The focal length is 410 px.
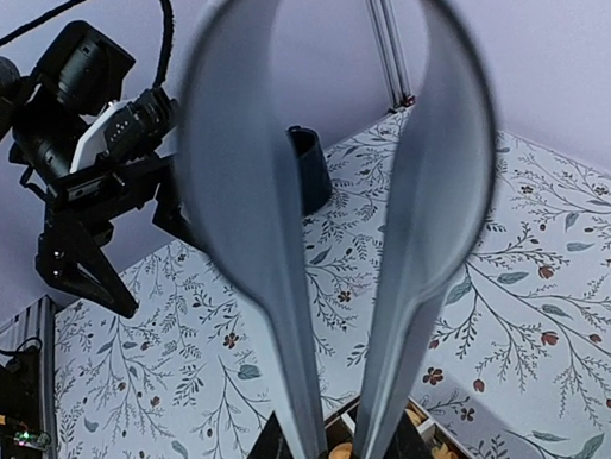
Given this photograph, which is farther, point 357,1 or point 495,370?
point 357,1

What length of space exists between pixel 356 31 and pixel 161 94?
50.6cm

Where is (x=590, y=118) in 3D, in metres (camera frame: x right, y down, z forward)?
(0.345, -0.133, 0.394)

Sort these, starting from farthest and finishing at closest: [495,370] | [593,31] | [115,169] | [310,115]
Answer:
[310,115]
[593,31]
[495,370]
[115,169]

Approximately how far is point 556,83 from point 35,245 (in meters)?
0.79

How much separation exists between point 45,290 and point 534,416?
2.310 feet

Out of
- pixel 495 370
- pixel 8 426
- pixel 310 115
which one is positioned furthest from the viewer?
pixel 310 115

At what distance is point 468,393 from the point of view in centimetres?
28.5

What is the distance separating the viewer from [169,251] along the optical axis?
0.57 meters

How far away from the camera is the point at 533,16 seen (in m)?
0.39

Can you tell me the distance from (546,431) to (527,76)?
427 mm

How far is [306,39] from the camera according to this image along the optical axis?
0.60m

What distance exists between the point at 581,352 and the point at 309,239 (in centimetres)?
32.3

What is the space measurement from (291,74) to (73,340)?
517 millimetres

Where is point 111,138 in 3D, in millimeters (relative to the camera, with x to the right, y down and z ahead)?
(-126, -57, 237)

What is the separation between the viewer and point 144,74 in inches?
20.32

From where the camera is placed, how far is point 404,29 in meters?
0.61

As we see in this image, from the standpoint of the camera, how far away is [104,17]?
450 mm

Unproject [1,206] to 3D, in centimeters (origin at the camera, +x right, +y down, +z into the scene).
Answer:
(-46.7, -3.0, 50.3)

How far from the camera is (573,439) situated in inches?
8.75

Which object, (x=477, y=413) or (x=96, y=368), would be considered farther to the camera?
(x=96, y=368)

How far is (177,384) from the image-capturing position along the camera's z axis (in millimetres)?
384

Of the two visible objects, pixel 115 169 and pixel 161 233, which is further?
pixel 161 233
